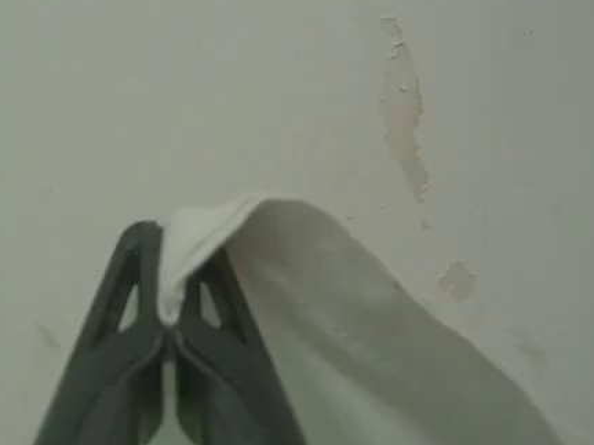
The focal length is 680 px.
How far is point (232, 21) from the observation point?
338 mm

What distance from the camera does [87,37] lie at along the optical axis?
0.305 meters

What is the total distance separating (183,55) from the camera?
328 millimetres

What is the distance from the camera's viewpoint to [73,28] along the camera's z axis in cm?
30.1

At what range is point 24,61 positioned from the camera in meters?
0.292
